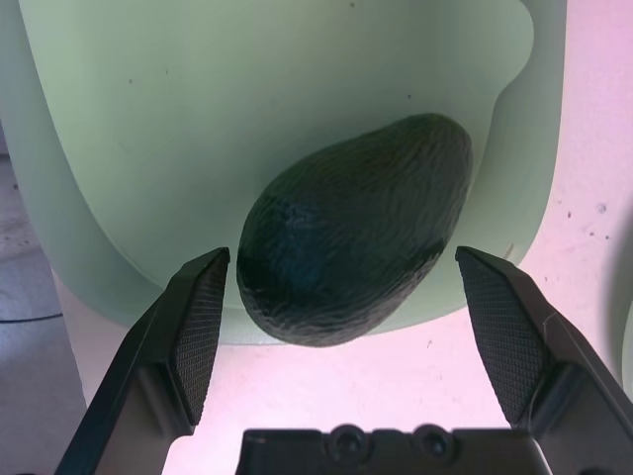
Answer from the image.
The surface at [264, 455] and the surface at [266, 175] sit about 0.104 m from each other.
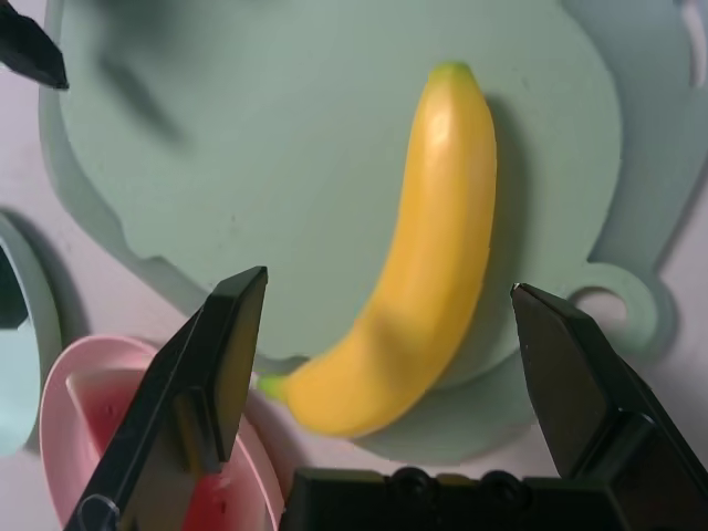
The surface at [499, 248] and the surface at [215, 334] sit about 0.099 m from each other.
